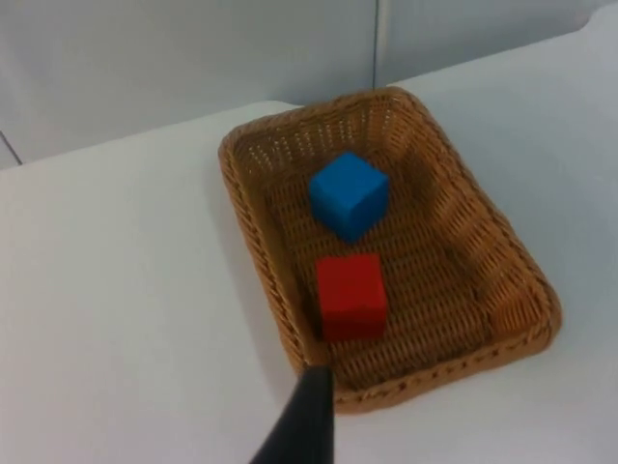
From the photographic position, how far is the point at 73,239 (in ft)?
1.854

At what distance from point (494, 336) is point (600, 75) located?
366mm

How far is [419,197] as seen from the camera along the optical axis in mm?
554

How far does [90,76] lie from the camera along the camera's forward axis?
0.571m

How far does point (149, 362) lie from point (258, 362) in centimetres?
9.0

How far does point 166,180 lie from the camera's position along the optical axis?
603mm

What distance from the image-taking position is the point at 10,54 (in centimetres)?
52.8

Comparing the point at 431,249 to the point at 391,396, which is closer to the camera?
the point at 391,396

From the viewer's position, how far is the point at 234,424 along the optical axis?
1.494ft

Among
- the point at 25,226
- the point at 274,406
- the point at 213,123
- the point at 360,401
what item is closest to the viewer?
the point at 360,401

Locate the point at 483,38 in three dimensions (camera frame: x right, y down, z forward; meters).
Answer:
(0.201, -0.241, 0.704)

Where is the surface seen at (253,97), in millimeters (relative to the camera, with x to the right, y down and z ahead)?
(-66, -160, 655)

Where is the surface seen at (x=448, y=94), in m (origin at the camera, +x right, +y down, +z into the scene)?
(0.149, -0.163, 0.656)

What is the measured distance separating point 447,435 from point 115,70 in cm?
44.4

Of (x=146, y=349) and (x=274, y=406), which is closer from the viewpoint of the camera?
(x=274, y=406)

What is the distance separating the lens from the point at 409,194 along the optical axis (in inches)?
22.09

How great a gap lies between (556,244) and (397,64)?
0.939ft

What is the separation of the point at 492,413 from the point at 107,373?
0.306 m

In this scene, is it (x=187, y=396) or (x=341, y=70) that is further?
(x=341, y=70)

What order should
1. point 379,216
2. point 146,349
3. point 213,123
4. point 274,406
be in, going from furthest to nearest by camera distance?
point 213,123 → point 379,216 → point 146,349 → point 274,406

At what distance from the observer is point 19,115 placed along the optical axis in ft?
1.898

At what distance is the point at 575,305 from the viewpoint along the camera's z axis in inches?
19.66

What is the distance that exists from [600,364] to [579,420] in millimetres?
51
